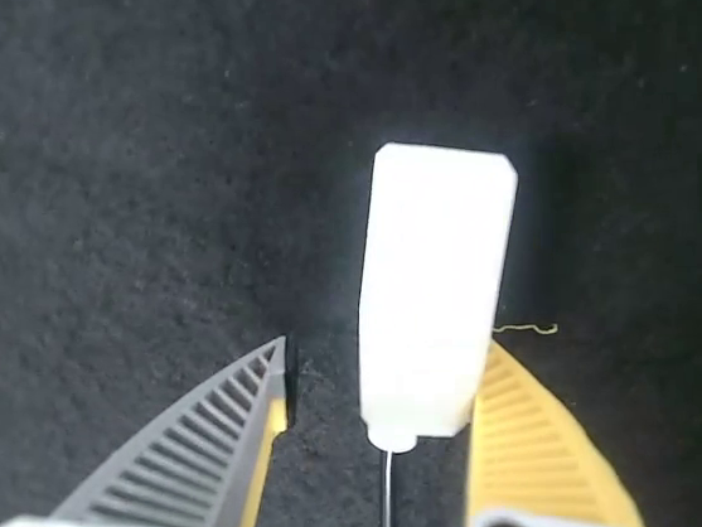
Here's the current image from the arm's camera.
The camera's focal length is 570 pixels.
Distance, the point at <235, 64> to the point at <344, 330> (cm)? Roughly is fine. About 6 cm.
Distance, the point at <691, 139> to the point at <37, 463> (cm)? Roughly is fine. About 17 cm.
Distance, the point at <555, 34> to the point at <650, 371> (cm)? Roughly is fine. About 7 cm.
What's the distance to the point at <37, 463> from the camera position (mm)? 149 mm or so.
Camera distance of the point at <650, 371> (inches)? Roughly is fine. Its depth is about 5 in.
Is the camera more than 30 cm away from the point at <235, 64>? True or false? False.
